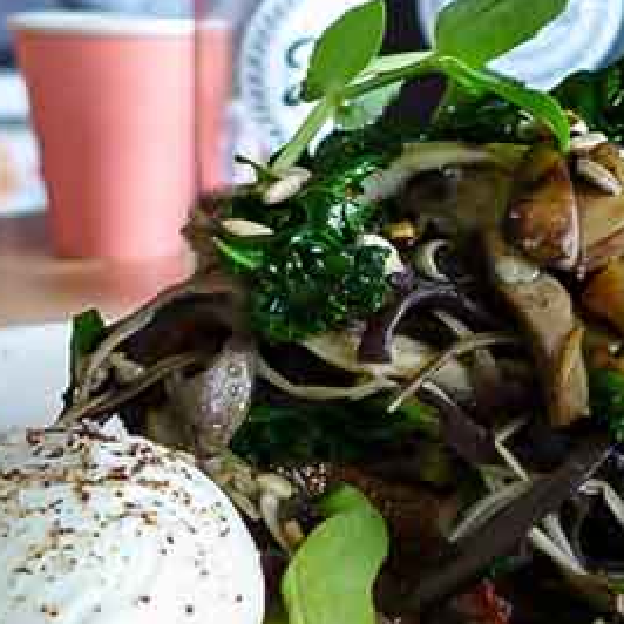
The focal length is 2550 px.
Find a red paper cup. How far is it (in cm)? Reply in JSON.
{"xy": [111, 130], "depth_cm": 77.3}
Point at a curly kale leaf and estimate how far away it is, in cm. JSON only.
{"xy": [310, 242], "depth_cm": 45.1}
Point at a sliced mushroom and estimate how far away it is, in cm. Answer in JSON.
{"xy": [545, 331], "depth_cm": 44.9}
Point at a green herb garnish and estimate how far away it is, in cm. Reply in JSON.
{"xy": [449, 57], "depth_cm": 45.4}
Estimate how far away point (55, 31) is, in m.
0.756
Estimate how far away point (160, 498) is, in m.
0.426
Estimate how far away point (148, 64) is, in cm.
76.6
